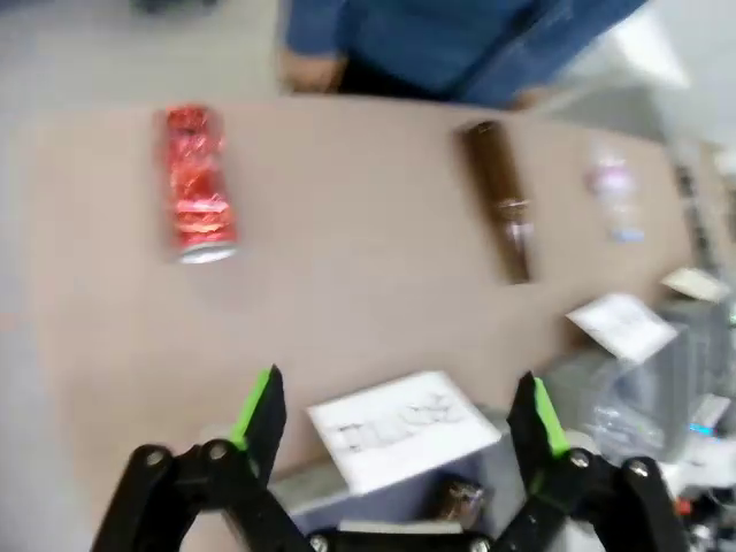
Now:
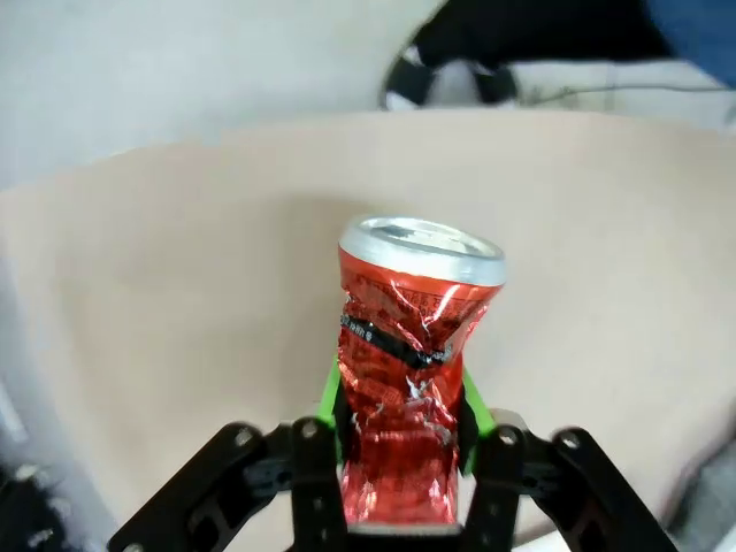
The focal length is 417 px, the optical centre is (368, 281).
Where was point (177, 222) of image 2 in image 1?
[116, 139]
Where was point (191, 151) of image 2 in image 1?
[127, 111]
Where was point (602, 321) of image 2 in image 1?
[356, 208]
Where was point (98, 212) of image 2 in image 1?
[79, 134]
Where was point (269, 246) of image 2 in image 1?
[156, 151]
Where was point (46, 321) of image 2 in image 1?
[35, 187]
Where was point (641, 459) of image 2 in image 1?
[456, 348]
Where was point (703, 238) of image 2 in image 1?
[439, 167]
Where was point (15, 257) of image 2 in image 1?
[28, 154]
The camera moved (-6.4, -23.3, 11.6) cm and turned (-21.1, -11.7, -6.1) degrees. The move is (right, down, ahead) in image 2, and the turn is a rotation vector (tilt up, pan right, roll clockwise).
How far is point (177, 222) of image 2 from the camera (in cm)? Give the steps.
Match in image 1: (116, 139)
Lens distortion: too large to triangulate
Estimated depth ~ 16.3 cm
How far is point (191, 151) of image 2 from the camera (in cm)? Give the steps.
Match in image 1: (127, 111)
Lens distortion: too large to triangulate
Estimated depth ~ 15.7 cm
